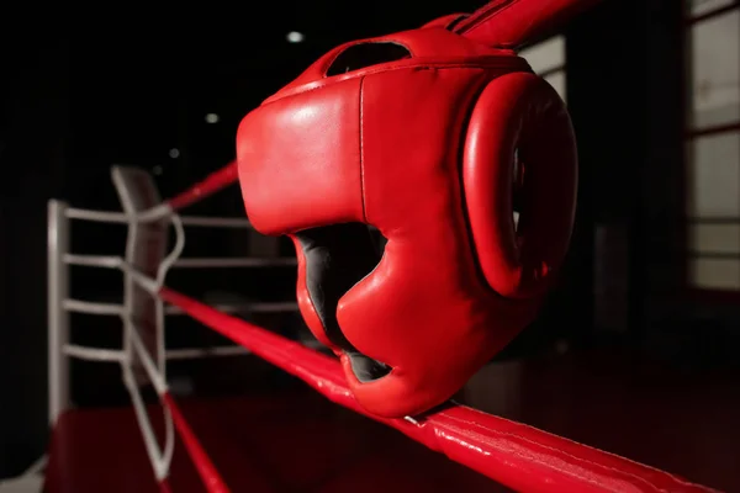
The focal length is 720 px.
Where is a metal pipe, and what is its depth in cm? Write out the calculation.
Pixel: (57, 308)
Edges: (54, 422), (57, 202)
Size in the image = sqrt((57 - 54)^2 + (422 - 202)^2) = 220 px
Physical size ≈ 135.0 cm
Distance = focal length * physical size / size in the image = 720 * 135.0 / 220 = 441.8 cm
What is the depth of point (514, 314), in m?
1.22
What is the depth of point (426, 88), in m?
1.11
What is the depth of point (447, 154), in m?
1.11
